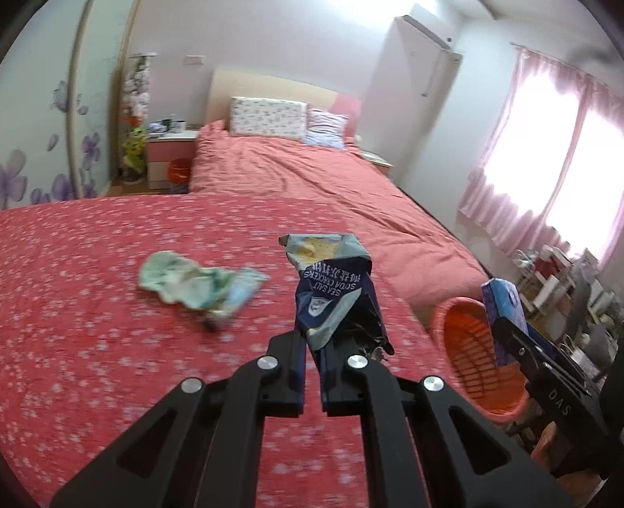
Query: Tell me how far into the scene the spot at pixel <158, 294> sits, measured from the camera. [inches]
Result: 10.0
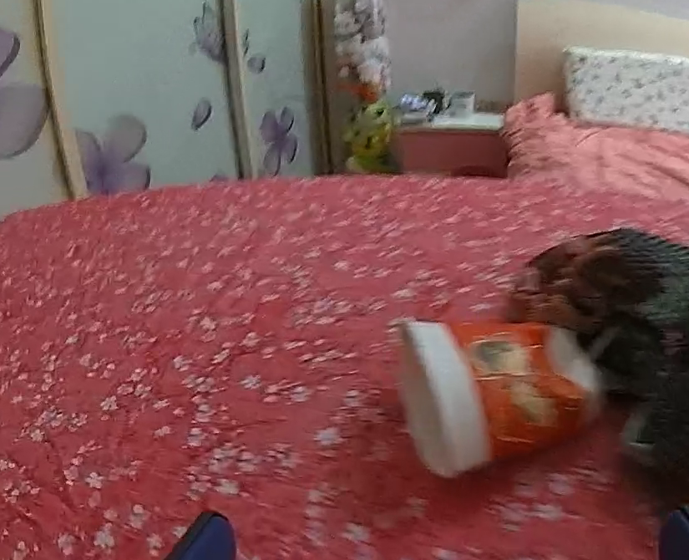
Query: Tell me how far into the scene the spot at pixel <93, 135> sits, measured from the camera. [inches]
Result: 40.3
